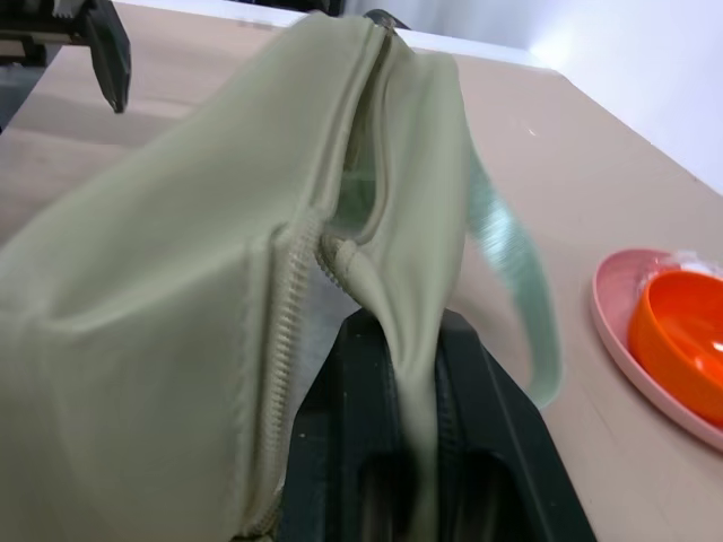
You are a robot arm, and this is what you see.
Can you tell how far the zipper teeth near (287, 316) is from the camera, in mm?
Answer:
I'd say 77mm.
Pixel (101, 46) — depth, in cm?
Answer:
19.7cm.
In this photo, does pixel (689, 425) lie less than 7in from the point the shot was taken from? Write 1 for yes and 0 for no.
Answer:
0
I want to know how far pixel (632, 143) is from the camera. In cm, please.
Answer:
Roughly 63.0cm from the viewpoint.
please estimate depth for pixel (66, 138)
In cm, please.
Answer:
It's 36.7cm away.
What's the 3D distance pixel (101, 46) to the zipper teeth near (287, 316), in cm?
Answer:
19.1cm
